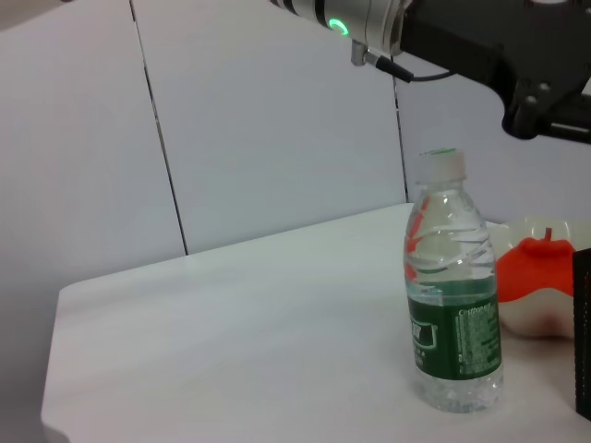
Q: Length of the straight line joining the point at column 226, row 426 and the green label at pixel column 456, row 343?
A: Around 0.179 metres.
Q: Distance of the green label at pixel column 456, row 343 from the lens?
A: Around 0.377 metres.
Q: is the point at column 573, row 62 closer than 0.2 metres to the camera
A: No.
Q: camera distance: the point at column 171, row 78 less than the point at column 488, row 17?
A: No.
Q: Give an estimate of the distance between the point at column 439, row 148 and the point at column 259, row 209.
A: Around 0.306 metres.
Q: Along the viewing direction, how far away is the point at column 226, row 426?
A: Around 0.417 metres.
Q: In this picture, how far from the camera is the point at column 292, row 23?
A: Around 0.883 metres.
